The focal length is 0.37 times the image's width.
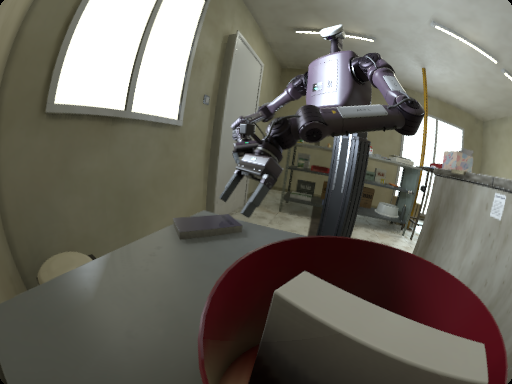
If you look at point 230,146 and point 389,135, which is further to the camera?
point 389,135

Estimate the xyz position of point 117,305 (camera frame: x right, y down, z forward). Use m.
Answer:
(-0.162, 0.133, 0.154)

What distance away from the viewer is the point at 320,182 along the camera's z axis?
3718 millimetres

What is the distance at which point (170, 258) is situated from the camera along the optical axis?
0.908 ft

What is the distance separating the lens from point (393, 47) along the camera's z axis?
168.8 cm

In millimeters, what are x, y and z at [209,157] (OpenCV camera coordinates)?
(-455, -338, 1812)

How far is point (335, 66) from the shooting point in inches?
24.51

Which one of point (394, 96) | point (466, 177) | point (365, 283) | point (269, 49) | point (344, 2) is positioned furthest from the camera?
point (269, 49)

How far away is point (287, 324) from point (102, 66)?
3.815 ft

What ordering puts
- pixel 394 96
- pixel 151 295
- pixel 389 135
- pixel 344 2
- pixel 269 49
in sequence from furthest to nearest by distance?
pixel 389 135 > pixel 269 49 > pixel 344 2 > pixel 394 96 > pixel 151 295

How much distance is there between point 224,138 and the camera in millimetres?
1807

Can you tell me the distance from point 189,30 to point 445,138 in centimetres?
485.2

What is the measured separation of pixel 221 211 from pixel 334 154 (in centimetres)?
144.3

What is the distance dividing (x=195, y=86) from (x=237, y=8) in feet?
4.214

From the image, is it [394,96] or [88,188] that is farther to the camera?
[88,188]

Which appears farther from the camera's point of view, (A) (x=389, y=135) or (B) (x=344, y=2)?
(A) (x=389, y=135)

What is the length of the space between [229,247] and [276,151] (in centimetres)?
22.9

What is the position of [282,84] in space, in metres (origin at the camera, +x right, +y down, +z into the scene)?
(0.565, -2.291, 3.605)

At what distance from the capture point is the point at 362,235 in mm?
2006

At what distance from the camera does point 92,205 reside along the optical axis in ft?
2.474

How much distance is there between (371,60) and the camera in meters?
0.465

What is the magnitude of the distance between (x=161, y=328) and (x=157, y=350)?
0.029 meters

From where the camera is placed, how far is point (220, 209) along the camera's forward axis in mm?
2023
